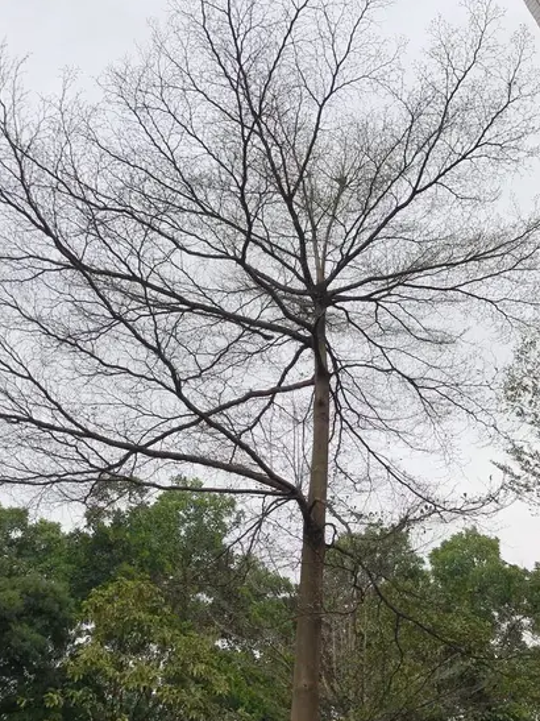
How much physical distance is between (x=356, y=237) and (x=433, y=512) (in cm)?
177

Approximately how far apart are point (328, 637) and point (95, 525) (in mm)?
5059

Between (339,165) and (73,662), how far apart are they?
723 centimetres

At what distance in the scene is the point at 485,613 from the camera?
16578 mm

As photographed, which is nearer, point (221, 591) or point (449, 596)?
point (221, 591)

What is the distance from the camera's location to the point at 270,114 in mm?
4597

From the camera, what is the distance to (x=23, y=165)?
13.9 feet

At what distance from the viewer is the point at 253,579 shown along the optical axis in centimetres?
612

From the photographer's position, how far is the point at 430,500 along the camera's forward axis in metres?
4.80

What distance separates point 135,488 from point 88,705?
6.11 meters

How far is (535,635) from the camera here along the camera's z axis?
575 inches

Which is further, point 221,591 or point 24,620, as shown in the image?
point 24,620

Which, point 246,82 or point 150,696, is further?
point 150,696

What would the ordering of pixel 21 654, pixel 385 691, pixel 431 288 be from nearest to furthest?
pixel 431 288 < pixel 385 691 < pixel 21 654

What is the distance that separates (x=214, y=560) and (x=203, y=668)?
4410mm

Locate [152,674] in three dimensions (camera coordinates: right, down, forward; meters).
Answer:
(-1.29, 3.42, 8.60)

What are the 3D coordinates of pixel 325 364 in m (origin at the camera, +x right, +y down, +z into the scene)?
(0.36, 0.02, 5.00)

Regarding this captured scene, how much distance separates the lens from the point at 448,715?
27.3 ft

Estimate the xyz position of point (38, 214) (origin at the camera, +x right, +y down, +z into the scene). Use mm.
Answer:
(-1237, -783, 4180)

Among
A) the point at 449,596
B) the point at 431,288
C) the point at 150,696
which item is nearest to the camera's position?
the point at 431,288

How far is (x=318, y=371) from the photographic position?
496 centimetres

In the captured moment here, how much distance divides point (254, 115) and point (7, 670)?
40.0ft

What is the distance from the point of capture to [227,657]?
9.59 meters
